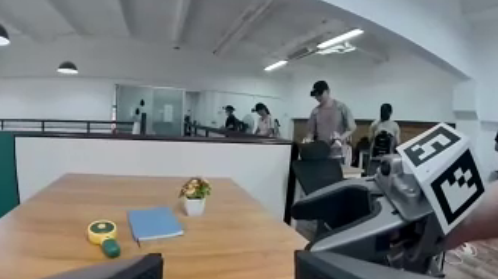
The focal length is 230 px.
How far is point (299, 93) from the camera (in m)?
6.615
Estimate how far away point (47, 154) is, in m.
1.159
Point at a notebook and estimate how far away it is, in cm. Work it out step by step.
Location: (157, 223)
Edges: (131, 227), (176, 219)
Apparent size = √((176 − 131)² + (227 − 219)²) = 46 px
Actual size ≈ 15.0 cm
Depth = focal length × actual size / apparent size = 230 × 15.0 / 46 = 75.0 cm
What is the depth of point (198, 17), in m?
4.996
